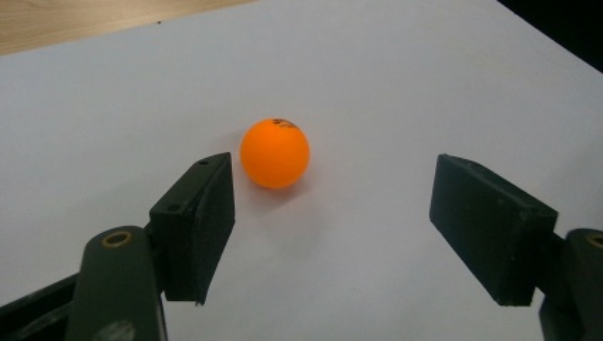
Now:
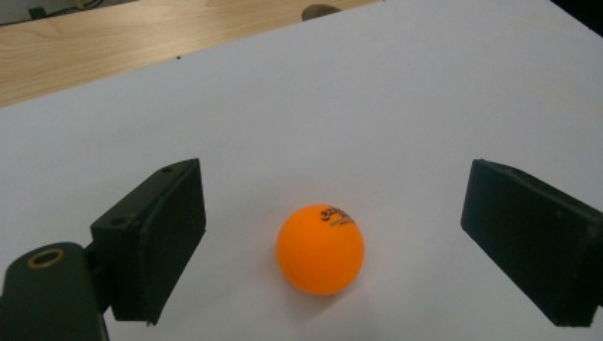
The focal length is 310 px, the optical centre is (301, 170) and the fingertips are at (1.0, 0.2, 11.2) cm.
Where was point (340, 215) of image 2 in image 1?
[288, 122]
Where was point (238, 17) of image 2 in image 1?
out of view
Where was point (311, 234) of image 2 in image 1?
[265, 133]
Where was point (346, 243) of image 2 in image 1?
[292, 141]
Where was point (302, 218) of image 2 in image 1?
[259, 127]
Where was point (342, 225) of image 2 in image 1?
[289, 128]
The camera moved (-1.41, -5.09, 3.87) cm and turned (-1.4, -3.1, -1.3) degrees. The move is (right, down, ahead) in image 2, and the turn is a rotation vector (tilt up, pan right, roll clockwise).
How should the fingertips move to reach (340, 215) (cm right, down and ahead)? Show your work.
In image 1: (288, 122)
Lens distortion: small
Without the rotation = (288, 122) rotated by (1.4, 3.1, 1.3) degrees = (306, 114)
Parallax in y = 114 - 215 = -101 px
Pixels from centre = 114 - 170 = -56 px
Depth = (focal length * move down - pixels from centre * move ahead) / parallax = (310 * (-5.09) - (-56) * 3.87) / (-101) = (-1577.9 - (-216.72)) / (-101) = -1361.18 / (-101) = 13.5 cm
Right of the camera = (x - centre x) * depth / focal length = (340 - 301) * 13.5 / 310 = 1.7 cm
Down from the camera = (y - centre y) * depth / focal length = (215 - 170) * 13.5 / 310 = 2.0 cm
Offset = (right, down, depth) - fingertips = (1.7, 2.0, 13.5) - (1.0, 0.2, 11.2) = (0.7, 1.8, 2.3) cm
Would closing now pinch that exact spot? no
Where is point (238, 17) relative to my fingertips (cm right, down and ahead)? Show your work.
In image 1: out of view, so can't triangulate
Depth ≈ 27.9 cm
Right of the camera ≈ -5.8 cm
Down from the camera ≈ -13.9 cm
Offset = (right, down, depth) - fingertips = (-5.8, -13.9, 27.9) - (1.0, 0.2, 11.2) = (-6.8, -14.1, 16.7) cm
Would closing now pinch that exact spot? no
